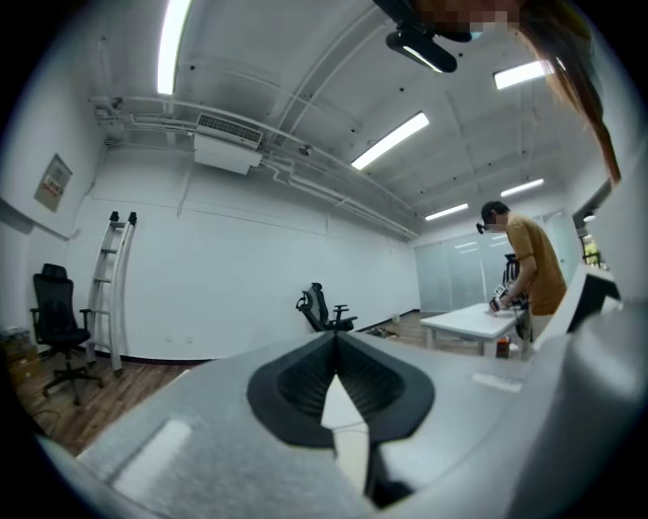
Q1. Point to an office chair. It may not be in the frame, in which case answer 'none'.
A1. [321, 304]

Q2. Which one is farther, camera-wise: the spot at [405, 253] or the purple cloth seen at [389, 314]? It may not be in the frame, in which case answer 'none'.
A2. none

